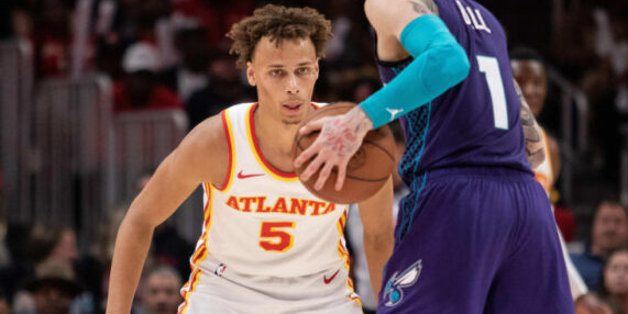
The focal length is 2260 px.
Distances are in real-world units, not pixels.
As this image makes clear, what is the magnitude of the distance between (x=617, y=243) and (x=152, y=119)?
5.42m

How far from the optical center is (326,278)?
358 inches

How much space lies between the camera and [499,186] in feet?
23.2

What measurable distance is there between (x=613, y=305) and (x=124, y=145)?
8.06 meters

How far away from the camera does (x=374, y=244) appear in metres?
8.94

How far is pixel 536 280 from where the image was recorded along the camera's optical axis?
704 centimetres

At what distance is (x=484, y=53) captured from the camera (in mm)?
7273

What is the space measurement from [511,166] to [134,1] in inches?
655

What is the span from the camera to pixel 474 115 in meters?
7.10

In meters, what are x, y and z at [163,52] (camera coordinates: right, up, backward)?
(-1.54, 1.07, -23.11)

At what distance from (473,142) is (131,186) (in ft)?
43.1

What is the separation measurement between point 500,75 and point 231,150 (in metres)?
1.63

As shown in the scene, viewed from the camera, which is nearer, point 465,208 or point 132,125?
point 465,208

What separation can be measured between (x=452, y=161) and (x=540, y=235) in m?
0.36

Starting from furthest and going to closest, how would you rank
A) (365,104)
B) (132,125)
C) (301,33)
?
(132,125) → (301,33) → (365,104)

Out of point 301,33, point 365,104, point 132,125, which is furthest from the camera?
point 132,125

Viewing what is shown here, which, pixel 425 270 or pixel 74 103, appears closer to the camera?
pixel 425 270

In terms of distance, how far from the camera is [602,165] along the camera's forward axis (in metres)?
22.3

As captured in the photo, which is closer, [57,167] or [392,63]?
[392,63]

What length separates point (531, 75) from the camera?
11099 mm

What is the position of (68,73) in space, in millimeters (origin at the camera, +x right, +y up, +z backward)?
(-2525, 866, -23246)

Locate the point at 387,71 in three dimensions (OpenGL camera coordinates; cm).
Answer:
(24, 28, -734)

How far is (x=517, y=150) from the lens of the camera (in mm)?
7284
